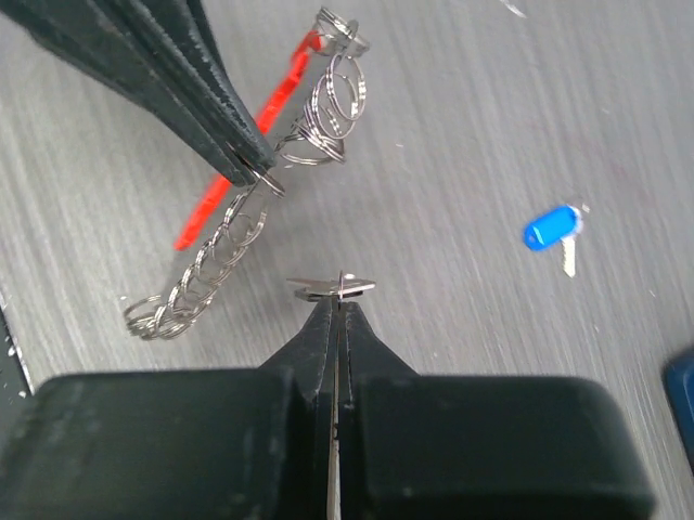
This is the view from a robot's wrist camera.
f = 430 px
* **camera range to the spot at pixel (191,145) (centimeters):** 11.6
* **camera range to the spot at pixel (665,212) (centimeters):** 35.0
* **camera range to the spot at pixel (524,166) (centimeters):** 31.5
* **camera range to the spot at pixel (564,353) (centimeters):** 31.9
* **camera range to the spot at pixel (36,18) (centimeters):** 8.5
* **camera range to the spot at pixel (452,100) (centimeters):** 30.1
